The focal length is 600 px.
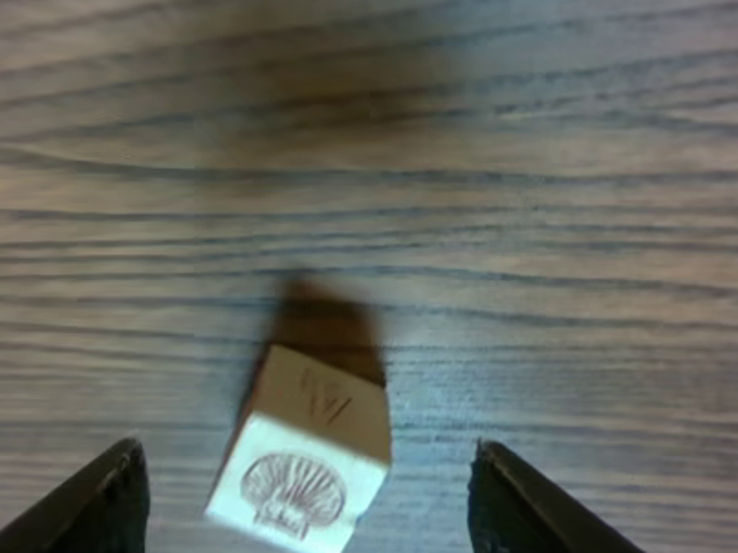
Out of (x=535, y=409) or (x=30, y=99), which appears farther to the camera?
(x=535, y=409)

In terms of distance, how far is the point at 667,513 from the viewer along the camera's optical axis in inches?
6.32

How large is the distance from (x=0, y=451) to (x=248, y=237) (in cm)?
9.7

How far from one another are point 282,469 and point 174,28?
0.093 meters

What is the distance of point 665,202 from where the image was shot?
0.431 ft

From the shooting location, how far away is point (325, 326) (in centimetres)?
14.2

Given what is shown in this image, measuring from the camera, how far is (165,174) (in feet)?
0.421

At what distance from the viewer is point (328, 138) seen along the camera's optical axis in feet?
0.413

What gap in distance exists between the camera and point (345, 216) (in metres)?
0.132

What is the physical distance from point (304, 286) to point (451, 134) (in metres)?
0.047

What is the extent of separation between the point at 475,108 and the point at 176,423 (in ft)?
0.349

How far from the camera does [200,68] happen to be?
0.120 m

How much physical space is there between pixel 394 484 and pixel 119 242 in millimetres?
93

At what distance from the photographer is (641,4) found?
117mm

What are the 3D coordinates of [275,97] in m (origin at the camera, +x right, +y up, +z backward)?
(-0.020, 0.038, -0.123)

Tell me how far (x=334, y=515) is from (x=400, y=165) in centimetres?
7.4

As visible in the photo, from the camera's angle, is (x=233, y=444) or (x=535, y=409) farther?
(x=535, y=409)

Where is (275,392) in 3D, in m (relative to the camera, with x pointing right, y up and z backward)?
(-0.020, -0.025, -0.125)

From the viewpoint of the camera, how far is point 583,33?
11.9cm

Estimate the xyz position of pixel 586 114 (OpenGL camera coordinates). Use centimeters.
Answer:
(4.4, 3.3, -12.5)
